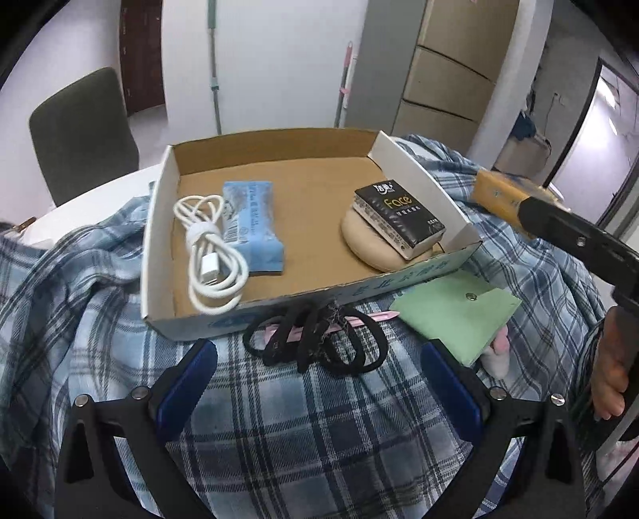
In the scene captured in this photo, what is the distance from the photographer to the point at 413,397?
129 mm

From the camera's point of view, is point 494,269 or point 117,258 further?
point 494,269

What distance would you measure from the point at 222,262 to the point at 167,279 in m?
0.049

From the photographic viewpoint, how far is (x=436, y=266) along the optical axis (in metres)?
0.165

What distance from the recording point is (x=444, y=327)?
13.6 cm

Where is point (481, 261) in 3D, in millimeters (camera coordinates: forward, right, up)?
(210, 165, 8)

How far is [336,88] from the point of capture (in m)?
1.046

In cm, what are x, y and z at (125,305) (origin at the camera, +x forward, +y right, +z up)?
(13.3, -13.8, -2.6)

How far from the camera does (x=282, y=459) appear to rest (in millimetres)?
102

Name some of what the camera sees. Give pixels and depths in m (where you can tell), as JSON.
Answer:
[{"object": "cardboard tray", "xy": [159, 255], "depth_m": 0.134}, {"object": "white cable", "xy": [208, 255]}, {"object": "beige puff", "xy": [368, 248], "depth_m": 0.177}, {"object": "pink pen", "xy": [356, 322]}, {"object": "green pouch", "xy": [455, 315], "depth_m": 0.144}, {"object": "black pack", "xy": [399, 215], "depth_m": 0.164}]

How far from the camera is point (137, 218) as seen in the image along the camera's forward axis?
6.97 inches

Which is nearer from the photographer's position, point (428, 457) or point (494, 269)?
point (428, 457)

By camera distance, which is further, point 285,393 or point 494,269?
point 494,269

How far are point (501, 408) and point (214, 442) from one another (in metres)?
0.135

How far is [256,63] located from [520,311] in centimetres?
127.9

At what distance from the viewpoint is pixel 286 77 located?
0.919 m

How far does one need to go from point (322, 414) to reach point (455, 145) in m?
1.306

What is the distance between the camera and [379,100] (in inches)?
34.75
